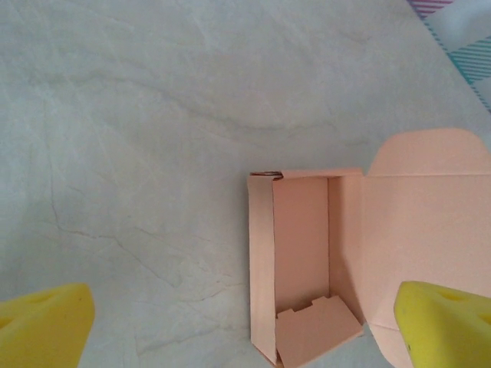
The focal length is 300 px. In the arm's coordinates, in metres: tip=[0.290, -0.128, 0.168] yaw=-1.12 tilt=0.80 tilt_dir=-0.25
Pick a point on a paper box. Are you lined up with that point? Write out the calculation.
Paper box: at (340, 235)
Where the gripper would land if lowered vertically: (127, 256)
Error right in the picture ≈ 0.200 m
Error up in the picture ≈ 0.010 m
Picture right, in the arm's axes = (cos(yaw), sin(yaw)) = (cos(-1.12), sin(-1.12)) = (0.436, -0.900)
Picture up, in the arm's axes = (-sin(yaw), cos(yaw)) = (0.900, 0.436)
Move = error right × picture right + error up × picture up = 0.200 × (0.436, -0.900) + 0.010 × (0.900, 0.436) = (0.096, -0.176) m
Goal = tip + move = (0.290, -0.128) + (0.096, -0.176) = (0.386, -0.304) m
Distance to move = √(0.096² + (-0.176)²) = 0.200 m
Lined up (within 0.02 m)? 0.200 ≥ 0.02, so no
